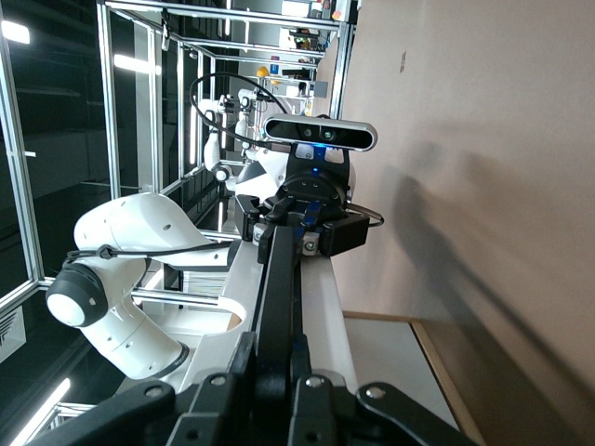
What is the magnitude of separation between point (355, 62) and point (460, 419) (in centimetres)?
104.5

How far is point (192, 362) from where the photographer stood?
0.543 ft

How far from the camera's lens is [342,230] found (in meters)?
0.290

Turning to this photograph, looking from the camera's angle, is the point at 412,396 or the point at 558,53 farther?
the point at 412,396

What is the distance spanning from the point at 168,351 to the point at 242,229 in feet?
1.834

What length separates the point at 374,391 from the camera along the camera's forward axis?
0.110 meters

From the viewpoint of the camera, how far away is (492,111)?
292mm

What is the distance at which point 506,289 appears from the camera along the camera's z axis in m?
0.251

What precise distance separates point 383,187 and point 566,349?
1.458 ft

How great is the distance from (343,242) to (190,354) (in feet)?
2.087

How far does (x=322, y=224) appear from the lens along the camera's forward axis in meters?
0.293

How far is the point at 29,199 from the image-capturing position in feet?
4.431

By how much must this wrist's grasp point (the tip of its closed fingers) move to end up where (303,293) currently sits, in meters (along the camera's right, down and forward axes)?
(0.013, -0.016, 0.064)

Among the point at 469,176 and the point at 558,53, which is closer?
the point at 558,53

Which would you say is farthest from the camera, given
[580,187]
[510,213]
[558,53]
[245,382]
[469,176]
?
[469,176]

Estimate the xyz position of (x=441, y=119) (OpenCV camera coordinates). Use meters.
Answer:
(0.156, -0.116, 0.396)

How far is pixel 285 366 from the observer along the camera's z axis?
0.136 metres

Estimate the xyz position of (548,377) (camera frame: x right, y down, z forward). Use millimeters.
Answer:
(142, 88, 203)

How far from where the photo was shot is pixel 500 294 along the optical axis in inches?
10.10

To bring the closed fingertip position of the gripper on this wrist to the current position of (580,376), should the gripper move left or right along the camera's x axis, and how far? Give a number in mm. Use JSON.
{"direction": "right", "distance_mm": 154}

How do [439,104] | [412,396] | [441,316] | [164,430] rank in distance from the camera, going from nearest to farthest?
[164,430] → [412,396] → [441,316] → [439,104]

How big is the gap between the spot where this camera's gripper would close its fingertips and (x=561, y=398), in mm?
159

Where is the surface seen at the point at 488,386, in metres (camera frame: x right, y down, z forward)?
(0.137, 0.118, 0.259)

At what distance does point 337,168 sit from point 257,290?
15.8 centimetres

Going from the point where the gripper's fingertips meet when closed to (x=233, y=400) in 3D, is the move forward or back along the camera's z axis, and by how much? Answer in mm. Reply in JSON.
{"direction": "back", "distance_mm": 53}

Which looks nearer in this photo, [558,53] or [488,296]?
[558,53]

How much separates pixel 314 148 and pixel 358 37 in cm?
90.7
